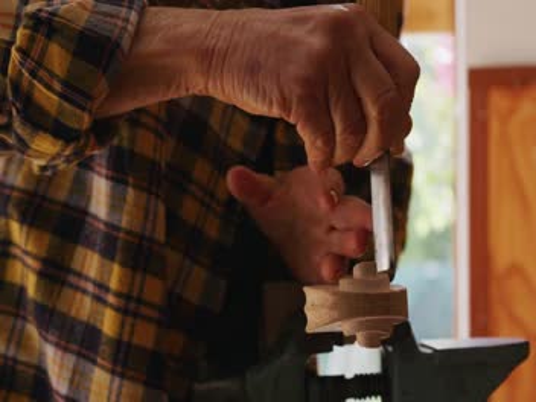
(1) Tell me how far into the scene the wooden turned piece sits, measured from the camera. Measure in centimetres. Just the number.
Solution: 70.4
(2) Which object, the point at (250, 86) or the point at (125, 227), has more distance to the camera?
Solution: point at (125, 227)
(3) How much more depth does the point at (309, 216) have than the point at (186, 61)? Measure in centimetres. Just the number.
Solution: 24.7
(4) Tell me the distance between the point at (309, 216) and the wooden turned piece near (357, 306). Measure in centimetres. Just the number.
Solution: 29.5
